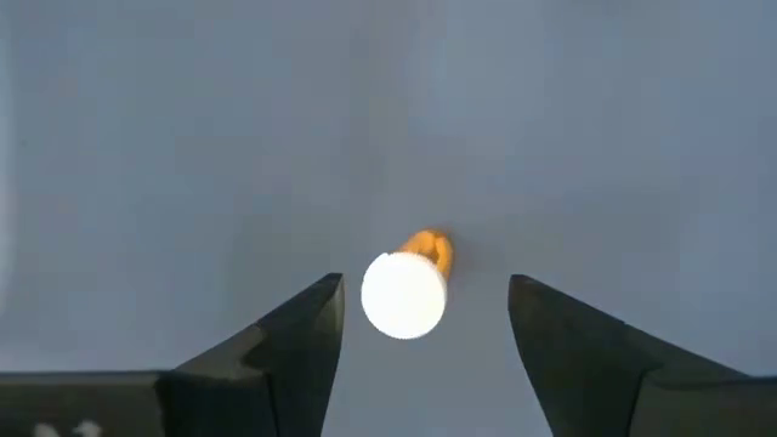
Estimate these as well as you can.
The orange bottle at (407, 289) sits 1 centimeter from the gripper's fingertips.
